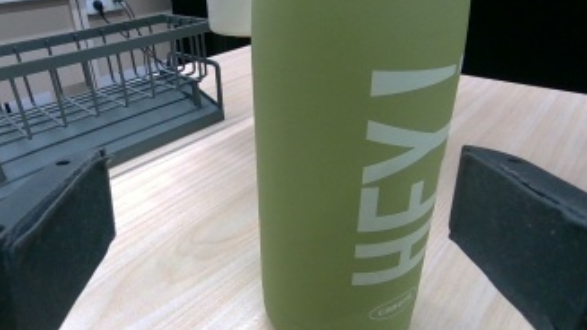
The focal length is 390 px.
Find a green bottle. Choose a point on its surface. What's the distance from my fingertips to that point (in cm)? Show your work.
Where the fingertips would meet: pixel (286, 156), depth ≈ 11.2 cm
Green bottle: pixel (359, 126), depth ≈ 11.1 cm
Forward = object depth - fingertip depth = 11.1 - 11.2 = -0.1 cm
Right of the fingertips ≈ 2.1 cm
Down from the fingertips ≈ -0.9 cm
Total distance = sqrt(forward^2 + right^2 + down^2) = sqrt((-0.1)^2 + 2.1^2 + (-0.9)^2) = 2.3 cm
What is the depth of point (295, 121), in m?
0.118
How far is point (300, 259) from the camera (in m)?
0.140
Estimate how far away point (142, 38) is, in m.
0.333
